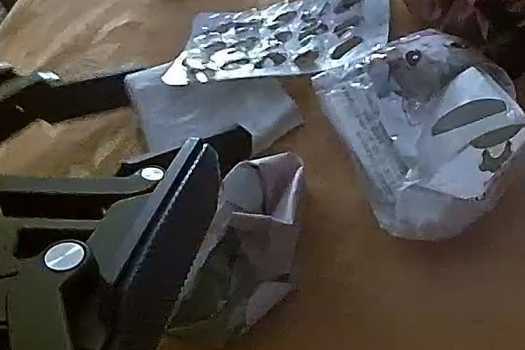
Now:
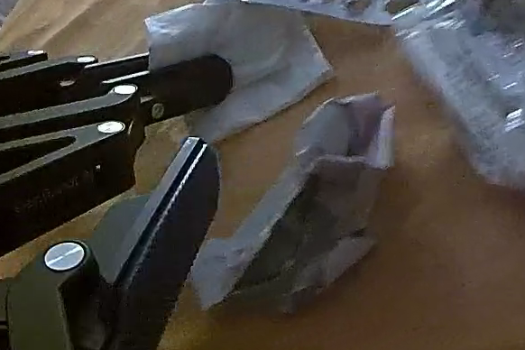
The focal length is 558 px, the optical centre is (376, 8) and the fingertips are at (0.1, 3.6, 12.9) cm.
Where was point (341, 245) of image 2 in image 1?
[260, 290]
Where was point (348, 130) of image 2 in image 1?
[260, 189]
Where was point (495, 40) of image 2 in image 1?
[399, 102]
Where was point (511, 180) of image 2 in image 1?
[412, 232]
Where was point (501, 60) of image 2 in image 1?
[403, 122]
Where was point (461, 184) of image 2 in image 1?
[372, 233]
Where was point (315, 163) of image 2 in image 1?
[230, 218]
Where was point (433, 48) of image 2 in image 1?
[347, 107]
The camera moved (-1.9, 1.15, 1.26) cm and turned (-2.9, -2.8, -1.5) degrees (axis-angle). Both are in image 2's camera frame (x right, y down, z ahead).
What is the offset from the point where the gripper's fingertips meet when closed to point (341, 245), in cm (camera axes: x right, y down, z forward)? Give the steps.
In image 1: (260, 290)
Lens distortion: too large to triangulate
Estimated depth ~ 14.4 cm
Right of the camera ~ -1.0 cm
Down from the camera ~ 6.6 cm
Offset = (right, down, depth) - fingertips = (-1.0, 6.6, 14.4) - (0.1, 3.6, 12.9) = (-1.1, 3.0, 1.5) cm
If I closed now, would that point be between the fingertips? no
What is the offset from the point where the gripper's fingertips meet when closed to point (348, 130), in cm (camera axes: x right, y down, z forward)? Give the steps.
In image 1: (260, 189)
Lens distortion: too large to triangulate
Estimated depth ~ 13.6 cm
Right of the camera = (x - centre x) * depth / focal length = (348 - 376) * 13.6 / 558 = -0.7 cm
Down from the camera = (y - centre y) * depth / focal length = (130 - 8) * 13.6 / 558 = 3.0 cm
Offset = (right, down, depth) - fingertips = (-0.7, 3.0, 13.6) - (0.1, 3.6, 12.9) = (-0.8, -0.6, 0.7) cm
If I closed now, would that point be between the fingertips? maybe
